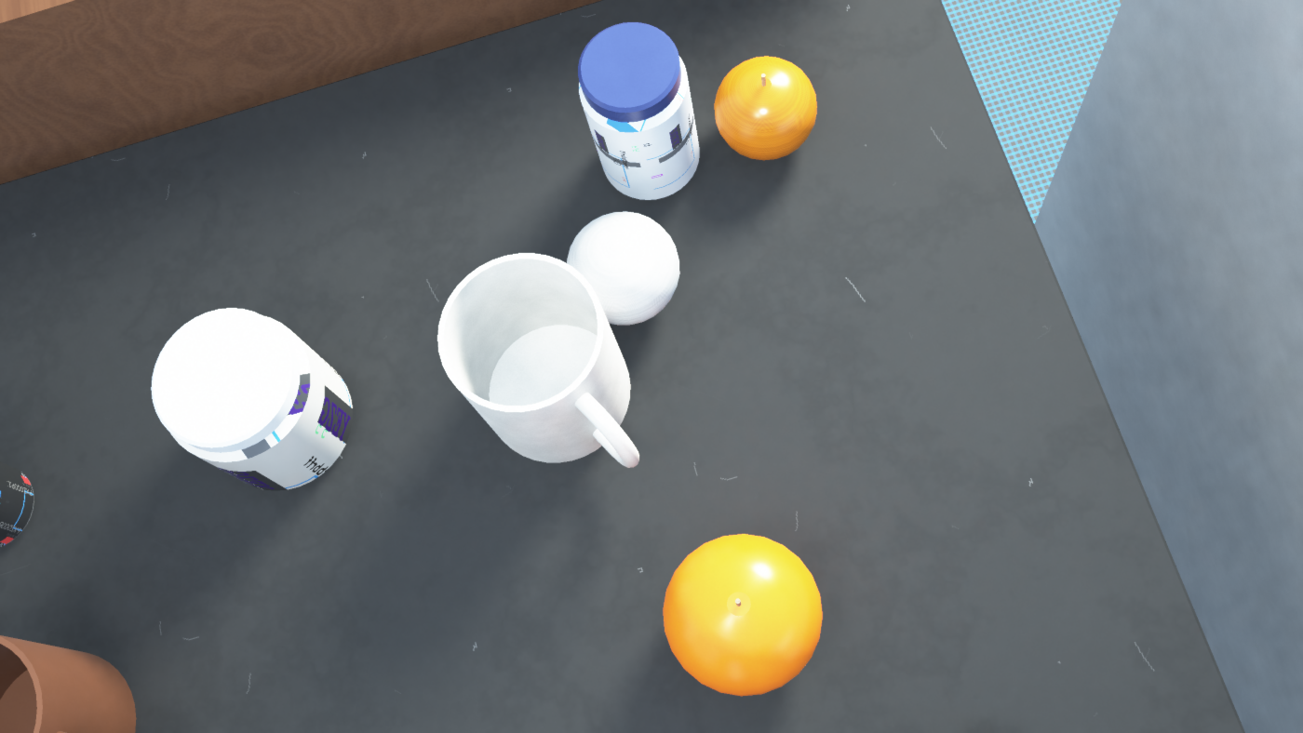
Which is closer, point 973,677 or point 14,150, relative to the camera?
point 973,677

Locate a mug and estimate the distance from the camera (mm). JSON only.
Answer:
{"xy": [534, 355], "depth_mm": 791}

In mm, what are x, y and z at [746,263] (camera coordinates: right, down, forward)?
(58, -63, 799)

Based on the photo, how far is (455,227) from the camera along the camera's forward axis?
2.720 ft

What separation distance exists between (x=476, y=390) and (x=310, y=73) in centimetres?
28.3

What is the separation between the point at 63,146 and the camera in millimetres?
888

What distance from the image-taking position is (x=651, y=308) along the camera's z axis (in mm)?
755

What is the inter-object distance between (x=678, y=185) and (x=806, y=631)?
29.1cm

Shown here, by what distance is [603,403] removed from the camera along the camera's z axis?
2.373 feet

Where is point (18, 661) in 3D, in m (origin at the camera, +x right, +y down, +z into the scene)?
(-0.363, 0.170, 0.750)

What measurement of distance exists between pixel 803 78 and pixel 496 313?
23.1 centimetres

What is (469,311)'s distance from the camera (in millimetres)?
719

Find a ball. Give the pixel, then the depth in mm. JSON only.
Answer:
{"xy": [626, 265], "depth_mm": 737}

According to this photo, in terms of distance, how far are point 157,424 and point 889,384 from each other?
448 millimetres

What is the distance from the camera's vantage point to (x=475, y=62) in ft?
2.839

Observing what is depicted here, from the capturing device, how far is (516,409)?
67.1 cm

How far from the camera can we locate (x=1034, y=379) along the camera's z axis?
756 mm

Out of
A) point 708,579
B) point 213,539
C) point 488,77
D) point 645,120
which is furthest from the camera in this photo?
point 488,77

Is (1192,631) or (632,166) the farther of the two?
(632,166)
